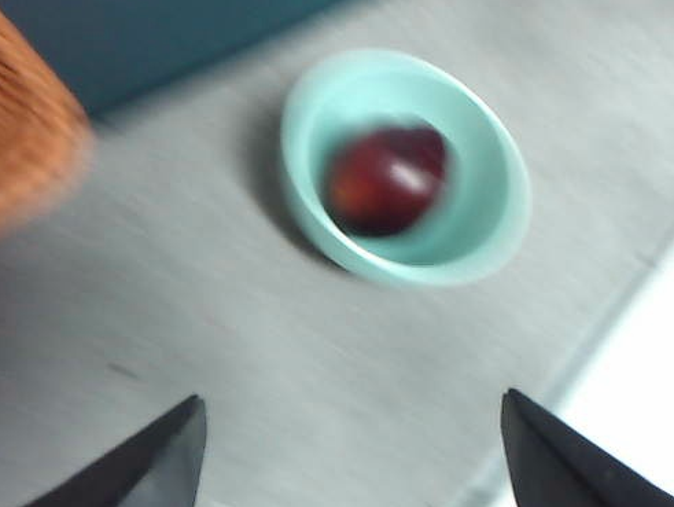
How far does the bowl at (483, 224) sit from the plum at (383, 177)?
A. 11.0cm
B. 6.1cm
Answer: B.
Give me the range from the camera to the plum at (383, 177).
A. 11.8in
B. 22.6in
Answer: A.
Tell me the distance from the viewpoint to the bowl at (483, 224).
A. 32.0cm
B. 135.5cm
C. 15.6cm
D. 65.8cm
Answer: A.
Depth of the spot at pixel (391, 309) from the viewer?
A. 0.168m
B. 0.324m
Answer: B.
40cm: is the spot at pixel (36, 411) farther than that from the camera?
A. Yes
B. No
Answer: B.
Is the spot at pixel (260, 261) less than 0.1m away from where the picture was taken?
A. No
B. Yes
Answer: A.
